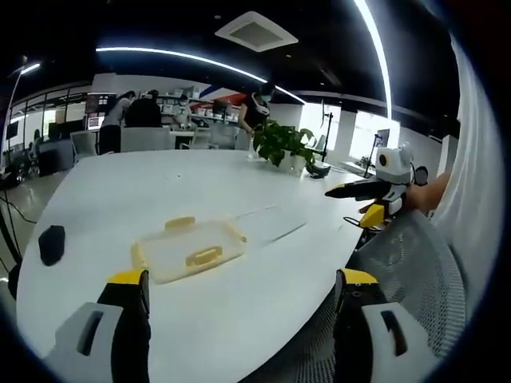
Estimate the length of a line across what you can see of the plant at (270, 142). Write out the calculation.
Real span ≈ 26.6 cm
Endpoints: (253, 144), (301, 141)
Apparent span = √((301 − 253)² + (144 − 141)²) = 48 px
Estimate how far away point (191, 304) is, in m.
0.17
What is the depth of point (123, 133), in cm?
105.1
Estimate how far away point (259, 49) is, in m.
2.88
